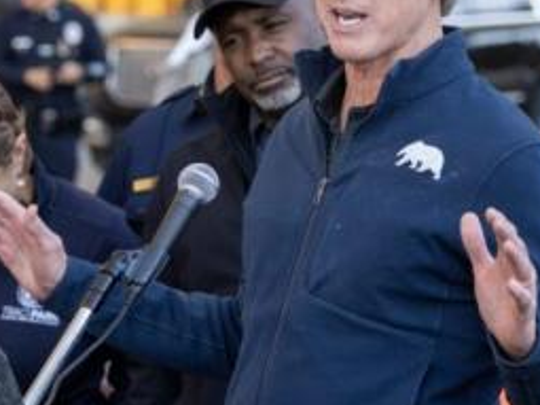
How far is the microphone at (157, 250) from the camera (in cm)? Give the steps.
Opposite edges: (208, 163), (138, 287)
True span across the view ≈ 22.2 cm
Span in the image = √((208 - 138)² + (287 - 163)²) = 142 px
Focal length ≈ 2330 px
Distance from the camera = focal length × true span / span in the image = 2330 × 22.2 / 142 = 364.3 cm
